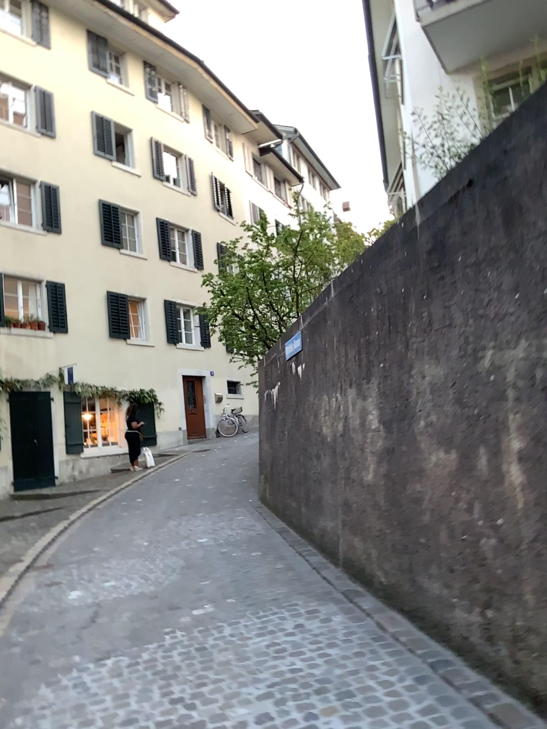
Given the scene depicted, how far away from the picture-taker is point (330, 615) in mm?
3939

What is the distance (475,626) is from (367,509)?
153 cm

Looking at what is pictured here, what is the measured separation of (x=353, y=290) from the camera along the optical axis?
16.0 ft

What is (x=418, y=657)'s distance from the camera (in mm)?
3166

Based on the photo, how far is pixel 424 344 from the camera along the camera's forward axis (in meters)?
3.60

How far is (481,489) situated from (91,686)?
92.9 inches

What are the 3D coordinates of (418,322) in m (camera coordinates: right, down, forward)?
(0.89, -0.21, 3.68)

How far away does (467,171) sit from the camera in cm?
310

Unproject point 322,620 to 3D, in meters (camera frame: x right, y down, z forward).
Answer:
(0.32, 1.68, 3.86)

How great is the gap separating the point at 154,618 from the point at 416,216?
3273mm

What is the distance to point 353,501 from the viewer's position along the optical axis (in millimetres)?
4730

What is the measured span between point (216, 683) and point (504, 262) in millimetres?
2573

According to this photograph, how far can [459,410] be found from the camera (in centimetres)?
319

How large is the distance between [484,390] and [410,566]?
1.36m

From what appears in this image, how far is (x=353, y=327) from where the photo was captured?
484cm

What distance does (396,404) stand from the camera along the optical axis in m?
3.99

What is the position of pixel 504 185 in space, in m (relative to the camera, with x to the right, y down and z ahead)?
(1.06, -0.79, 2.78)

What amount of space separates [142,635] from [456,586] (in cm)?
210
